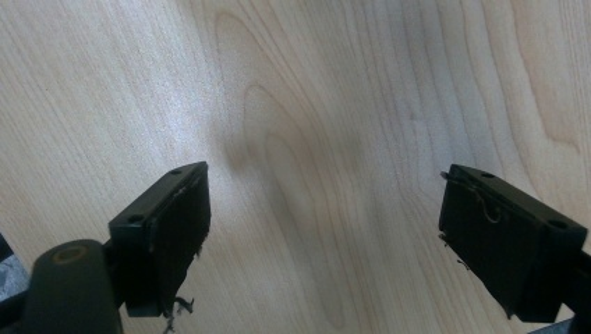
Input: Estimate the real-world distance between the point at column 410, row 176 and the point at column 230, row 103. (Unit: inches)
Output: 3.4 in
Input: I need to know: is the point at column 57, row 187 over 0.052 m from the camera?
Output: yep
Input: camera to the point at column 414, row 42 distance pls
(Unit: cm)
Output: 12.5 cm
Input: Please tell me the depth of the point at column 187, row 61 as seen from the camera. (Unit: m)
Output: 0.121 m
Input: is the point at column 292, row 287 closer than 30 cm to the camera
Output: yep
